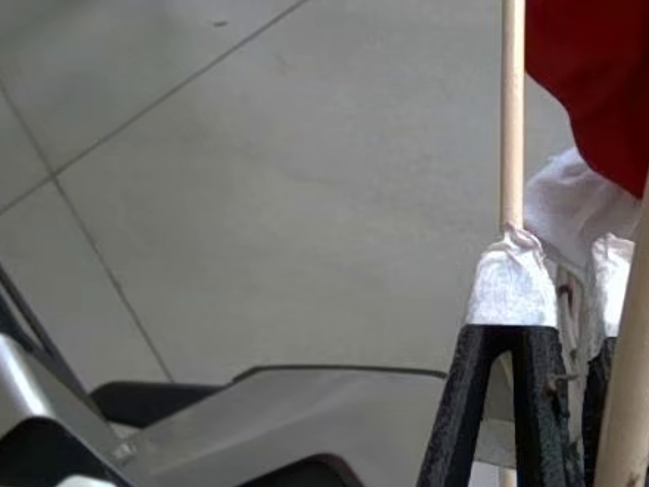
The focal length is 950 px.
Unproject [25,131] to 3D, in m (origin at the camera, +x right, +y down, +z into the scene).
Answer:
(-0.331, -0.125, 1.168)

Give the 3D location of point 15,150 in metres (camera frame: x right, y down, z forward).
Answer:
(-0.341, -0.103, 1.163)

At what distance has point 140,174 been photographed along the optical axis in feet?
3.586

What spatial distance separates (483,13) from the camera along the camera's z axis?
103.6 cm

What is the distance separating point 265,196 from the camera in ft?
3.380

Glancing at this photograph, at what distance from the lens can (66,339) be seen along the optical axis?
1.044 m

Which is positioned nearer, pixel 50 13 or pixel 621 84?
pixel 621 84

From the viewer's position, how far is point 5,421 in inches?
16.93

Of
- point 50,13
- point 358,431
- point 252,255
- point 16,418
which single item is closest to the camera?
point 16,418

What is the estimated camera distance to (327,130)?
3.409 ft

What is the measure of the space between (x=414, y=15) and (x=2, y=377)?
2.402 ft

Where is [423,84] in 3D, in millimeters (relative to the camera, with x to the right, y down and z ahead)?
(107, -168, 1022)

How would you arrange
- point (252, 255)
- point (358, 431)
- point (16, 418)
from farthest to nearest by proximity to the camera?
point (252, 255) > point (358, 431) > point (16, 418)

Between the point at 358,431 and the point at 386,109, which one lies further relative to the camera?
the point at 386,109

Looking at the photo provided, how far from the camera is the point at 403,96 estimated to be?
102.4 centimetres

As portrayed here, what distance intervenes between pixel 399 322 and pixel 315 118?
0.256 metres

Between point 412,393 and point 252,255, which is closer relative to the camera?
point 412,393

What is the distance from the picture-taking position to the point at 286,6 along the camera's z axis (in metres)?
1.121

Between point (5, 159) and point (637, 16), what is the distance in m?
0.905

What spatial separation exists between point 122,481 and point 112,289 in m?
0.621

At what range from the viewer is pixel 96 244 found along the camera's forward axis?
1.075 metres

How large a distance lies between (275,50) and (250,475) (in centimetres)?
58.4

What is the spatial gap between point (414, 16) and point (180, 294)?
15.30 inches
